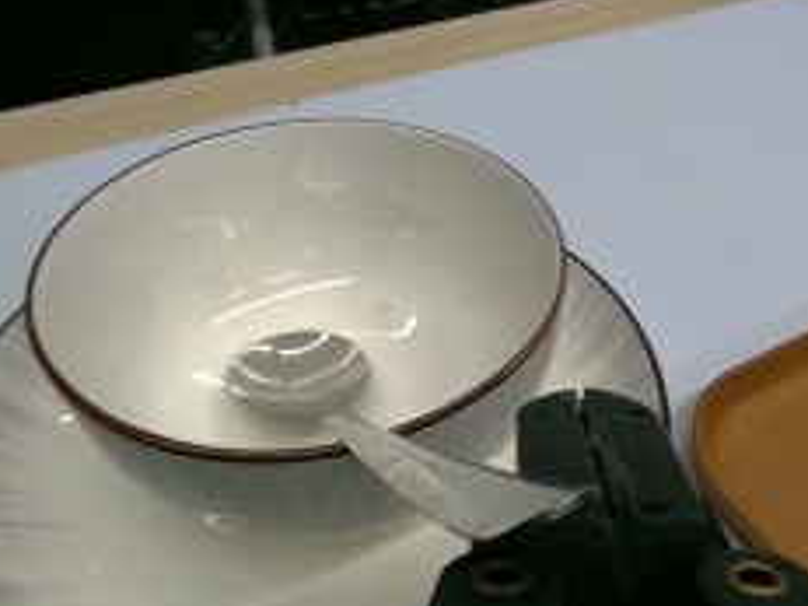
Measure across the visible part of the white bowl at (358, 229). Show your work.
Actual size ≈ 11.0 cm
Edges: (48, 245), (537, 380)
Size in the image = √((537 − 48)² + (380 − 245)²) = 507 px
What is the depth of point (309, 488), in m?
0.137
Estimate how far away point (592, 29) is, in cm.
45.6
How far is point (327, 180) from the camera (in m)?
0.204
